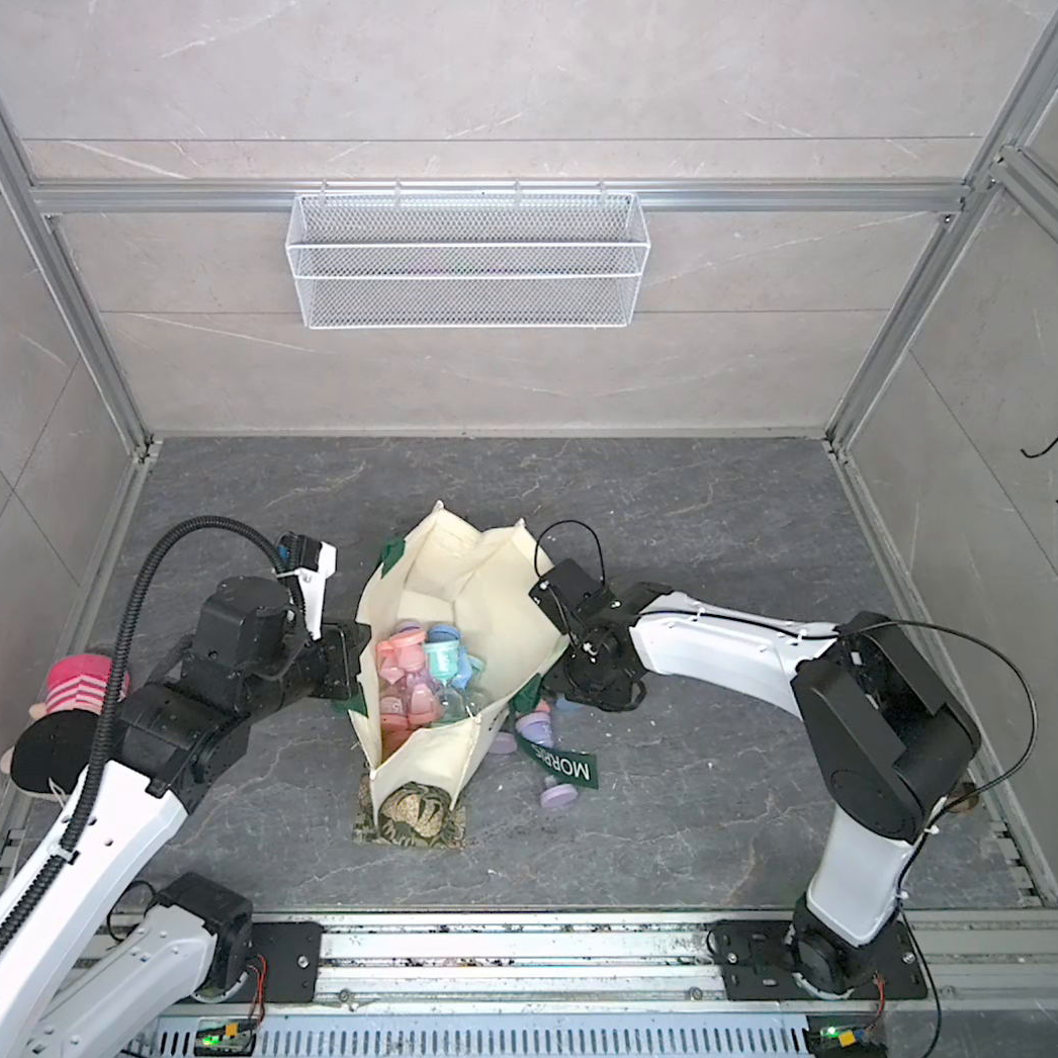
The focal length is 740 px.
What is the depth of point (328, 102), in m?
0.861
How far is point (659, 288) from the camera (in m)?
1.061
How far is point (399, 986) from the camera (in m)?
0.743
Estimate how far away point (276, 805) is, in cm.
85.7
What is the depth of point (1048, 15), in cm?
80.2
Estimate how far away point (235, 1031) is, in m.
0.728
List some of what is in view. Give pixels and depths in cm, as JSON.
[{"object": "white wire mesh basket", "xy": [539, 272], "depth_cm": 95.6}, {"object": "aluminium base rail", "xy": [405, 989], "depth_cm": 74.3}]
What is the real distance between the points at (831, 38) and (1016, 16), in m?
0.190
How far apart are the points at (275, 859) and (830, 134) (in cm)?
107.2
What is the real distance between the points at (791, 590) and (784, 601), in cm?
2.6
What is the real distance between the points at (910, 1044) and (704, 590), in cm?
52.8
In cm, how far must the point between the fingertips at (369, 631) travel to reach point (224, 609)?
23.7
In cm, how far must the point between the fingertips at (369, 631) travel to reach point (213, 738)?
25.5
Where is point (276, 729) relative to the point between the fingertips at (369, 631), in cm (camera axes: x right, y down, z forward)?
-13.5, 15.2, 16.5
